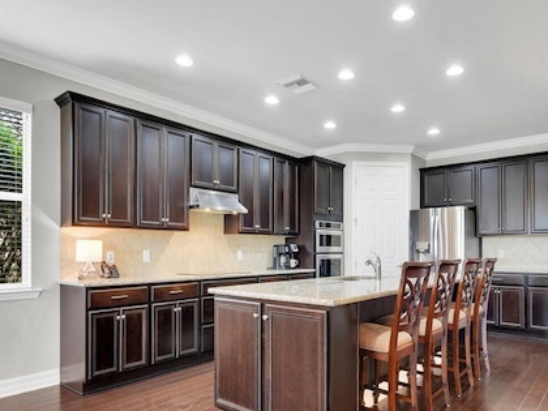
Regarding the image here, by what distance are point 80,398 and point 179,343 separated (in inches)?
38.2

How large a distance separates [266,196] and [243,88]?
65.1 inches

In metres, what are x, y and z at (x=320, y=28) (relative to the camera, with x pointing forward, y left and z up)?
(3.22, -0.36, 1.31)

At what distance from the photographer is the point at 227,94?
465cm

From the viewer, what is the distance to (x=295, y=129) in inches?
234

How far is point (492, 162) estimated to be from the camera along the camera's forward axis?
6043 mm

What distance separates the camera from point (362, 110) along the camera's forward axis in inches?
198

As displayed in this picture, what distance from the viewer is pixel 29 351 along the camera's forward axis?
3.64m

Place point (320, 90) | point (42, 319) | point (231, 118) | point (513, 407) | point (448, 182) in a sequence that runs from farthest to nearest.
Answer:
point (448, 182) → point (231, 118) → point (320, 90) → point (42, 319) → point (513, 407)

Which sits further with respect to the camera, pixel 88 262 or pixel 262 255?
pixel 262 255

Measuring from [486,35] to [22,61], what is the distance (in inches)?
150

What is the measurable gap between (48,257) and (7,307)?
515 mm

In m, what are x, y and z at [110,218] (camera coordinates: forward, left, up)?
(4.02, 1.52, -0.14)

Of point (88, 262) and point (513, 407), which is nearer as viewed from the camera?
point (513, 407)

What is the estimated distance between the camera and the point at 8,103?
12.3 ft

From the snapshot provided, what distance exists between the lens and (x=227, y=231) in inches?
214

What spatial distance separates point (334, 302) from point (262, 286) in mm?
874

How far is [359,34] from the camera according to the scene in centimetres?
328

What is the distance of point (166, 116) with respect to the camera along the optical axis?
4.95 m

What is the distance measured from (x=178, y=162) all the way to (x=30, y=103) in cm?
138

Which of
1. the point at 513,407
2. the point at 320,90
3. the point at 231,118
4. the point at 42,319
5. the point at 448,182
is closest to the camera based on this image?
the point at 513,407

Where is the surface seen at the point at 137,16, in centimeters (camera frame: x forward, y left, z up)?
(318, 96, 133)

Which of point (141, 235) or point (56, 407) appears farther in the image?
point (141, 235)
